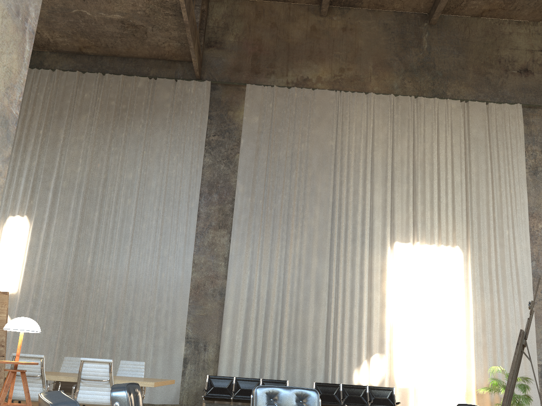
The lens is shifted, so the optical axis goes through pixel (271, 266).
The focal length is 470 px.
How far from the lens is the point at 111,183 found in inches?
476

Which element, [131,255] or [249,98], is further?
[249,98]

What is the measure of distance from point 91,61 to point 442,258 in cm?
1100

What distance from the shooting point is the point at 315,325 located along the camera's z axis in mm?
11440

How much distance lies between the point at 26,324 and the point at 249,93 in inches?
424

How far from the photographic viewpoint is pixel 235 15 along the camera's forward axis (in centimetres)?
1350

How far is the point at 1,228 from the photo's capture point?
1176 cm

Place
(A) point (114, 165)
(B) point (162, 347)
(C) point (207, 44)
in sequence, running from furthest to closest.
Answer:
1. (C) point (207, 44)
2. (A) point (114, 165)
3. (B) point (162, 347)

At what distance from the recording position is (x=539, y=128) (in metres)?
13.0

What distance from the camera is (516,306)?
1166cm

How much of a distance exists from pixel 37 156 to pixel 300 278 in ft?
24.9

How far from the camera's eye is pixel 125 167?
12220 millimetres

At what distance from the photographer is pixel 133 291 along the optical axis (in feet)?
37.8

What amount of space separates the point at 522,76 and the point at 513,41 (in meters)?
1.17

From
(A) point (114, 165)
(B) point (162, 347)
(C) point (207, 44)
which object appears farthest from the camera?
(C) point (207, 44)

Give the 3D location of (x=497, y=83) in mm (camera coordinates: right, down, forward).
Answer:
(6457, -5204, 13243)

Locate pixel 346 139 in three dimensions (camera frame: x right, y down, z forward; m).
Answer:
(2.05, -3.41, 12.57)

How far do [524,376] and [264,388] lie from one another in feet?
31.6

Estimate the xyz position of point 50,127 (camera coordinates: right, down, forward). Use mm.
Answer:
(-5917, -3718, 12455)

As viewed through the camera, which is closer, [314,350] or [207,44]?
[314,350]

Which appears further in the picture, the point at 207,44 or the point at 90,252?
the point at 207,44

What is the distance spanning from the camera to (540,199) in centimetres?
1250

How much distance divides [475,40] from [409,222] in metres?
6.09
